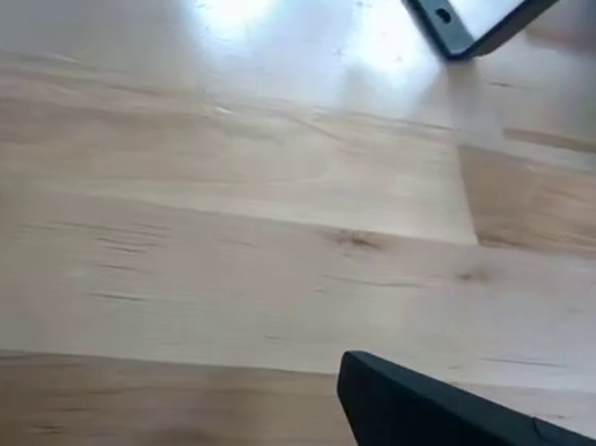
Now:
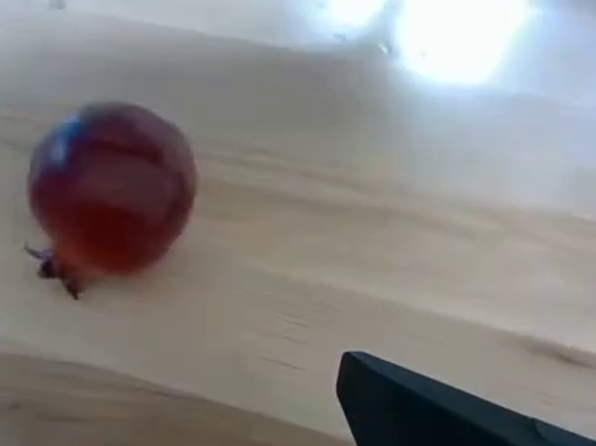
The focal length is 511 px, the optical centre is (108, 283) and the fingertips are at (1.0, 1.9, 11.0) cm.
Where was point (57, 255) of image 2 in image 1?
out of view
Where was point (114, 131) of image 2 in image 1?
out of view
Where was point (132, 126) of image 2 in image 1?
out of view
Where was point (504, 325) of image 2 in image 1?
[313, 221]
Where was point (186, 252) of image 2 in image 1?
out of view
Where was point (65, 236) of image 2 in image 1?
out of view
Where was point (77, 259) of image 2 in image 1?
out of view
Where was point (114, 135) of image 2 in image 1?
out of view
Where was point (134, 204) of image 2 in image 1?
out of view
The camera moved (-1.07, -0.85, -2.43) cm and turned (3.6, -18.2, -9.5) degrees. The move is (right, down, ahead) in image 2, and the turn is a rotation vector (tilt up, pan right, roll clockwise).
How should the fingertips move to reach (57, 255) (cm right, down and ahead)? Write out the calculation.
In image 1: out of view, so can't triangulate
Depth by eye ≈ 14.3 cm
Right of the camera = (x - centre x) * depth / focal length = (57 - 108) * 14.3 / 511 = -1.4 cm
Down from the camera = (y - centre y) * depth / focal length = (255 - 283) * 14.3 / 511 = -0.8 cm
Offset = (right, down, depth) - fingertips = (-1.4, -0.8, 14.3) - (1.0, 1.9, 11.0) = (-2.4, -2.7, 3.3) cm
Would the fingertips close on that exact spot? no
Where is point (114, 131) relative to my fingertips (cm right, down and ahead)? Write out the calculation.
In image 1: out of view, so can't triangulate
Depth by eye ≈ 13.2 cm
Right of the camera = (x - centre x) * depth / focal length = (114 - 108) * 13.2 / 511 = 0.2 cm
Down from the camera = (y - centre y) * depth / focal length = (131 - 283) * 13.2 / 511 = -3.9 cm
Offset = (right, down, depth) - fingertips = (0.2, -3.9, 13.2) - (1.0, 1.9, 11.0) = (-0.8, -5.8, 2.2) cm
Would the fingertips close on that exact spot? no
